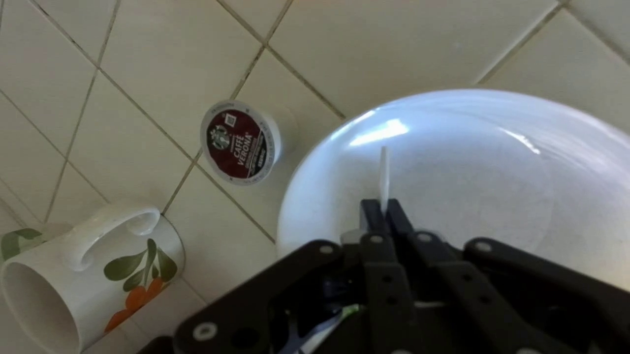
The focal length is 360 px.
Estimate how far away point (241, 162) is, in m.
0.211
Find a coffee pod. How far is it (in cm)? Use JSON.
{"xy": [248, 134], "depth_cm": 20.4}
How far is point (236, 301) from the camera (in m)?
0.096
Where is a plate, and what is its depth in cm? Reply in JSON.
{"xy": [510, 165], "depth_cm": 18.9}
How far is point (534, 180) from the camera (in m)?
0.187
